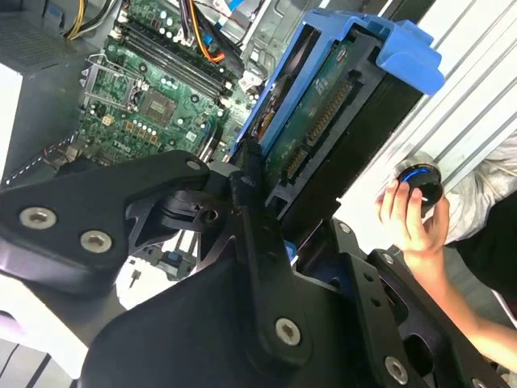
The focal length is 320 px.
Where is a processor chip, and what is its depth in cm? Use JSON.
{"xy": [158, 108], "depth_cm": 43.8}
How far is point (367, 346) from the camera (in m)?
0.070
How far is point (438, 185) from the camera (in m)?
0.444
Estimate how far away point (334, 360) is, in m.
0.069
